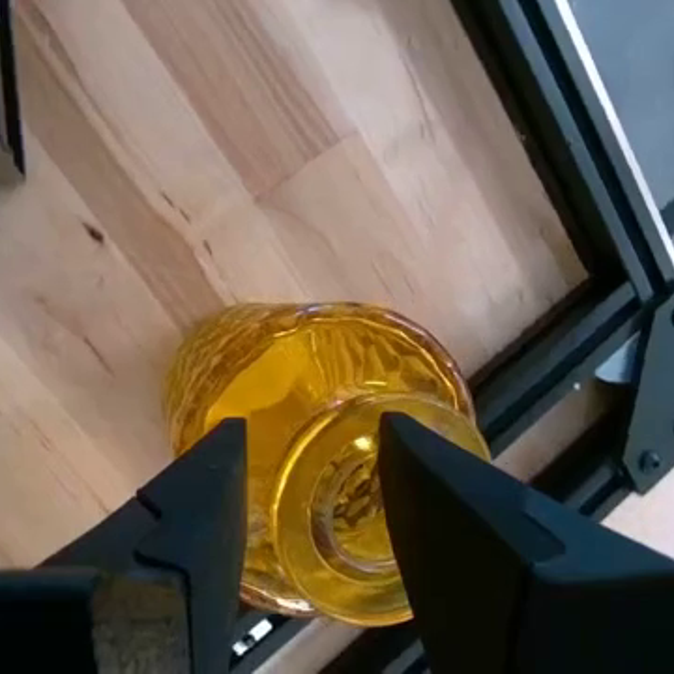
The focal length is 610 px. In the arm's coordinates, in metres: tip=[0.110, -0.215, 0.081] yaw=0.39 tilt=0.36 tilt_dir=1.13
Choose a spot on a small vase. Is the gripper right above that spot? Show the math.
Small vase: at (319, 476)
Going straight down, the gripper lands at: (317, 438)
Offset right in the image ≈ 0.000 m
Offset up in the image ≈ -0.006 m
Image right, in the arm's axes = (cos(yaw), sin(yaw)) = (cos(0.39), sin(0.39)) = (0.925, 0.380)
Image up, in the arm's axes = (-sin(yaw), cos(yaw)) = (-0.380, 0.925)
Move = offset right * image right + offset up * image up = 0.000 * (0.925, 0.380) + (-0.006) * (-0.380, 0.925) = (0.002, -0.006) m
Goal = tip + move = (0.110, -0.215) + (0.002, -0.006) = (0.112, -0.221) m
Distance to move = sqrt(0.002^2 + (-0.006)^2) = 0.006 m
Lined up (within 0.02 m)? 0.006 < 0.02, so yes
